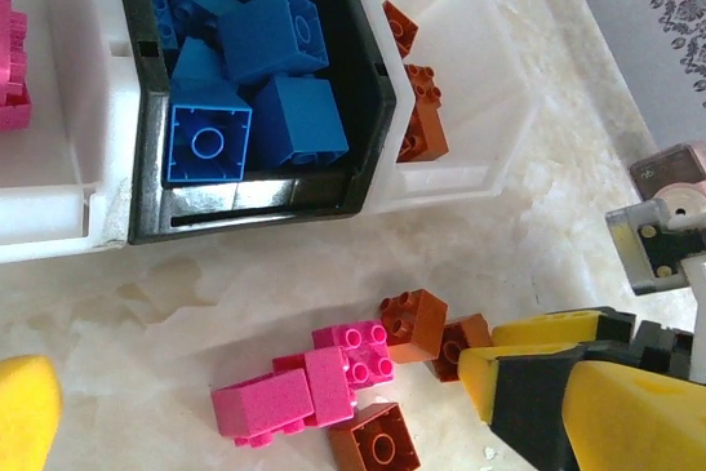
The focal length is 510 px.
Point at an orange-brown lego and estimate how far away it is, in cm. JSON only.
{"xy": [372, 444], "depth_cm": 23.3}
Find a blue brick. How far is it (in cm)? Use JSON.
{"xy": [297, 124], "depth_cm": 23.0}
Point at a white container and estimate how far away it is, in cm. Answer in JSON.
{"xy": [41, 190], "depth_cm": 17.7}
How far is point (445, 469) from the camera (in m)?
0.274
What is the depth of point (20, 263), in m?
0.205
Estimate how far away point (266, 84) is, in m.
0.242
